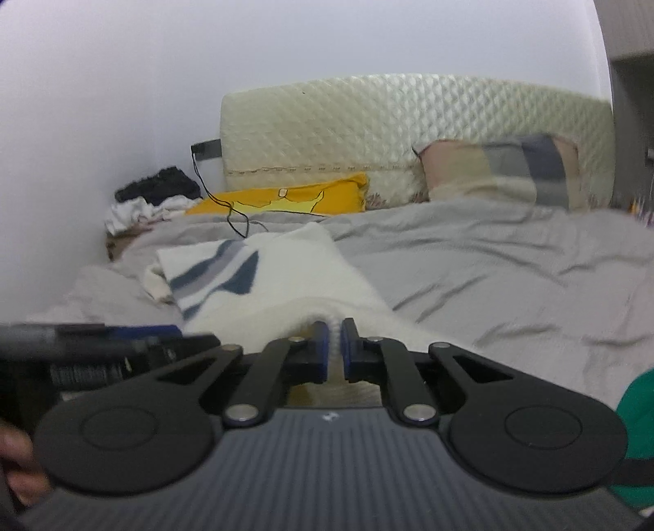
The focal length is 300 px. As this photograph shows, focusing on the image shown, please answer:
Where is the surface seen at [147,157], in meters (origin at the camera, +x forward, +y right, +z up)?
(1.239, -0.920, 0.480)

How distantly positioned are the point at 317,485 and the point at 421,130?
1.159 metres

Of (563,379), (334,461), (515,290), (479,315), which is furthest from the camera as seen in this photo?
(515,290)

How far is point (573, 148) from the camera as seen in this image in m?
0.860

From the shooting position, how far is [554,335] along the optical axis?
0.315 m

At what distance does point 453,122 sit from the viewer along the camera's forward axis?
3.251 feet

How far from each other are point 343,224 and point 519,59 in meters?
1.081

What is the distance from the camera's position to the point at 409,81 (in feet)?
3.229

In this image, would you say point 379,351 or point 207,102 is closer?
point 379,351

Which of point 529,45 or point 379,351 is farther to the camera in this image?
point 529,45

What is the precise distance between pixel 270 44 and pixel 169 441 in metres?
1.384

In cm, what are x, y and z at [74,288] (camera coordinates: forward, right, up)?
(53.8, -63.6, -8.5)

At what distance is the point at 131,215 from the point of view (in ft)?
3.211

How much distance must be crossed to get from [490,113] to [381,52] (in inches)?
19.27

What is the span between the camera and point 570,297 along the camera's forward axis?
1.292ft

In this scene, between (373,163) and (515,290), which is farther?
(373,163)

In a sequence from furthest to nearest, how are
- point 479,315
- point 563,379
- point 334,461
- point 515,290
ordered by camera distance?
point 515,290 > point 479,315 > point 563,379 > point 334,461

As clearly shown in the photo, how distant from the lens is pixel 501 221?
2.332ft

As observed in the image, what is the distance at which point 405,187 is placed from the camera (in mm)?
1105

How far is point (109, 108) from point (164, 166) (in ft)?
1.446

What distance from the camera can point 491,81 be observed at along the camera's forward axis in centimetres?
91.0

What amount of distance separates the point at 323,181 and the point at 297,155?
0.144m

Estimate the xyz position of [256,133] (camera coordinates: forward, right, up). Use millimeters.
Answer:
(1123, -309, 486)
